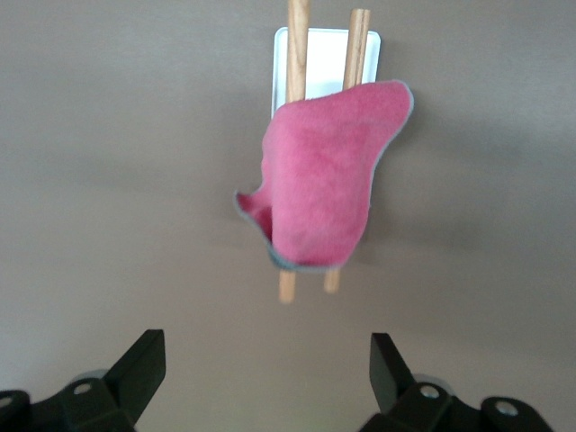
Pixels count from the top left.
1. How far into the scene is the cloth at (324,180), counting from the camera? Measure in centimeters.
About 28 centimeters.
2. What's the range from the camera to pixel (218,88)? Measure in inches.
Its depth is about 15 inches.
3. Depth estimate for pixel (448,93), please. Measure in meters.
The camera is 0.36 meters from pixel (448,93).
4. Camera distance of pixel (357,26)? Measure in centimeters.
Close to 26 centimeters.
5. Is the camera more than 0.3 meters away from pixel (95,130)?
Yep.
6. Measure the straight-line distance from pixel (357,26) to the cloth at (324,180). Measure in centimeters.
approx 12 centimeters
